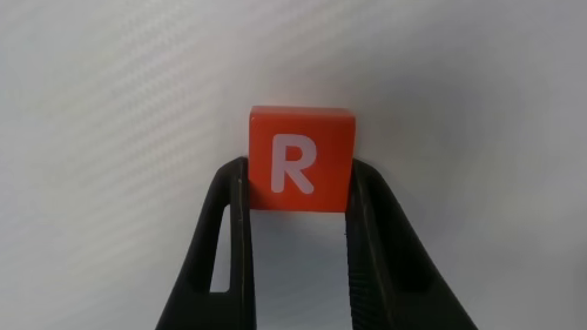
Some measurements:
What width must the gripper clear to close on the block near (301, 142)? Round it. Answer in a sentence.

My estimate is 0.03 meters.

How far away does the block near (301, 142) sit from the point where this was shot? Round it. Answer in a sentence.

I'd estimate 0.11 meters.

